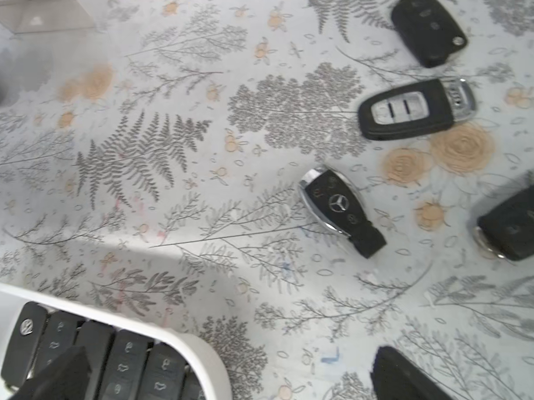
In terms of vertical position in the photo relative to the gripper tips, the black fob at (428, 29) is further up.
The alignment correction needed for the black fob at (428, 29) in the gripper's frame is 156 millimeters to the right and 93 millimeters up.
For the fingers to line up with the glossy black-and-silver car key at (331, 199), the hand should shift 75 millimeters to the right.
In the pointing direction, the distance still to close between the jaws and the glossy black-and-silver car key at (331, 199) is 133 millimeters.
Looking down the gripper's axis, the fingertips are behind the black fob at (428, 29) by 203 millimeters.
